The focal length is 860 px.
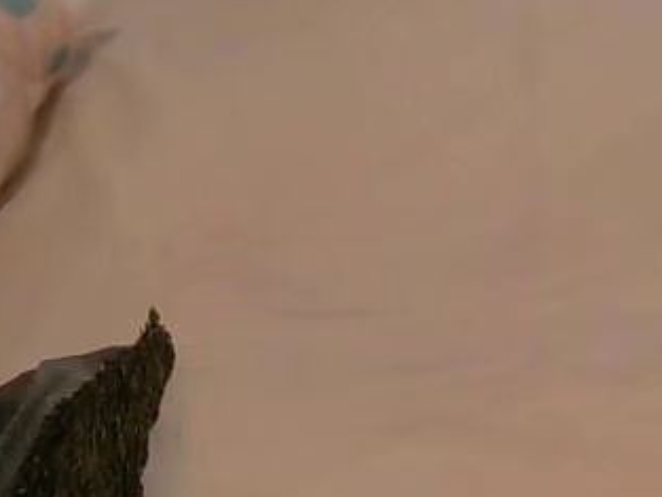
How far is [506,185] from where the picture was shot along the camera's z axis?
0.521 meters

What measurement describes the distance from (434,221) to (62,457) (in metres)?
0.444

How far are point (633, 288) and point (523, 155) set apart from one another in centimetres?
13.3

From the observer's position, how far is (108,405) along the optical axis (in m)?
0.089

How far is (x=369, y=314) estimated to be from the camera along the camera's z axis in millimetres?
464

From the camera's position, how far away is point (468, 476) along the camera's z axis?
14.83 inches

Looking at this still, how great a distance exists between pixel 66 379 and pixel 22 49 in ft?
2.134

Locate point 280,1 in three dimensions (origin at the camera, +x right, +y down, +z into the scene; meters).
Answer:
(-0.047, -0.224, 0.799)

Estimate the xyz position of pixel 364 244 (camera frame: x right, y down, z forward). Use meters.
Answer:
(0.020, -0.002, 0.507)

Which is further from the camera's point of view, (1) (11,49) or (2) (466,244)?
(1) (11,49)

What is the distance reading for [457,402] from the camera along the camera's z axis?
1.335 feet

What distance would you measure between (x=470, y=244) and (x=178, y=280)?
0.581 feet

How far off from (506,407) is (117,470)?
33.0cm

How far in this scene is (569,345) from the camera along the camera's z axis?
0.418m

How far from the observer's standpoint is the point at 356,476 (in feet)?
1.277

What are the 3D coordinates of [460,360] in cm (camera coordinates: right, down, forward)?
(6.4, 5.7, 42.7)

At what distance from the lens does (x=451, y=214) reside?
0.511 metres

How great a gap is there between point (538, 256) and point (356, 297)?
0.334 feet

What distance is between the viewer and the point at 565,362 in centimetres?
41.1
